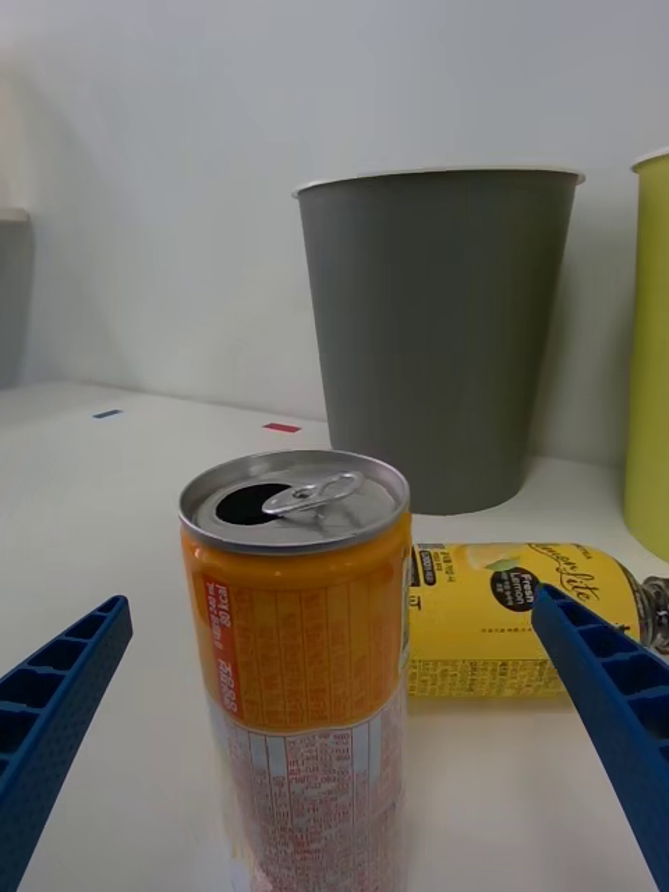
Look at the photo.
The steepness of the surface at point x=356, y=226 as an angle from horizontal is 82°.
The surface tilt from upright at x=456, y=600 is 47°.
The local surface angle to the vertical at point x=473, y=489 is 0°.
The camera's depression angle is 19°.
